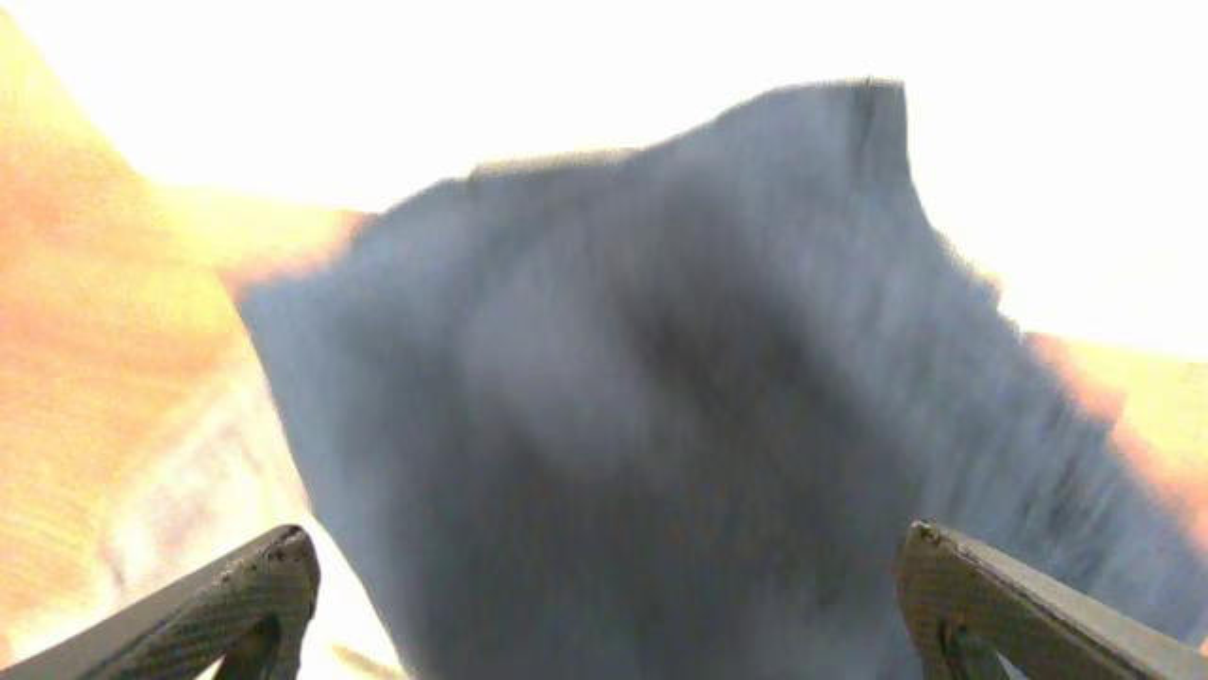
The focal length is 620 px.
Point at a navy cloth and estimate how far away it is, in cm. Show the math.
Pixel: (642, 378)
Edge pixels: (334, 541), (1028, 352)
Size in pixels = √((1028 − 334)² + (541 − 352)²) = 719 px
True size ≈ 26.0 cm
Depth = focal length × true size / size in pixels = 620 × 26.0 / 719 = 22.4 cm
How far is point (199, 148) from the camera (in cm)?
37.1
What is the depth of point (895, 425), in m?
0.213
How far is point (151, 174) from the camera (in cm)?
39.9
